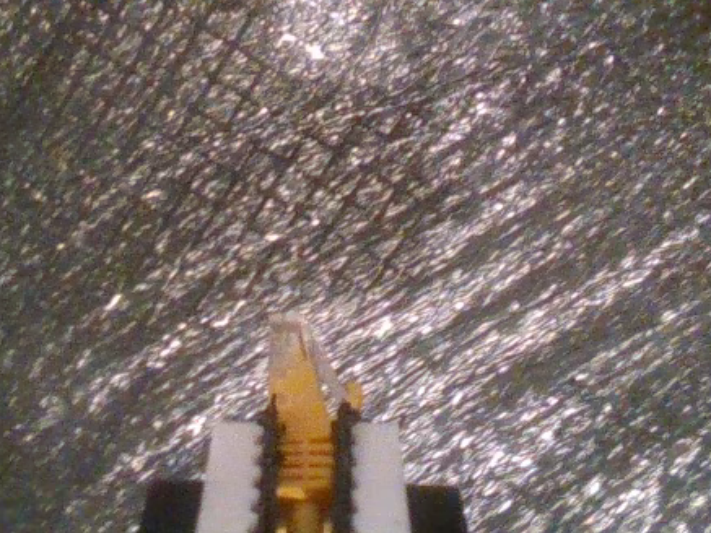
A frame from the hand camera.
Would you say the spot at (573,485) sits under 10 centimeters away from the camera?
No

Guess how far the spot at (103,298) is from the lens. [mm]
I'd estimate 253 millimeters.

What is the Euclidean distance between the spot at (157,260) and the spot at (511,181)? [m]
Best guess: 0.093 meters.

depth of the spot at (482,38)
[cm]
I'd say 24.6 centimeters.

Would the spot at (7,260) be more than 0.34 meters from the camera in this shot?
No

